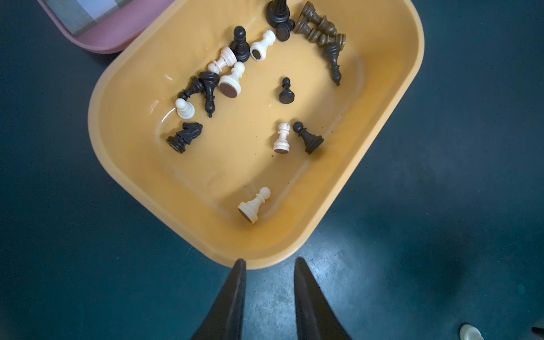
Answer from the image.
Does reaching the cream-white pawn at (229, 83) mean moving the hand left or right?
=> Left.
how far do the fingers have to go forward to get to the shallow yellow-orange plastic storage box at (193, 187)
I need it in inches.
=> Around 3 inches.
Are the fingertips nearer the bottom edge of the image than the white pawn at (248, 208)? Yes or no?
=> Yes.
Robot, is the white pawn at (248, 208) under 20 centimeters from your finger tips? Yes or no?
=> Yes.
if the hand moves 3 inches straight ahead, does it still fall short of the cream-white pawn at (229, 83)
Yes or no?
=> Yes.
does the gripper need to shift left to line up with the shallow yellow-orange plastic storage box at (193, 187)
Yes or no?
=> Yes.
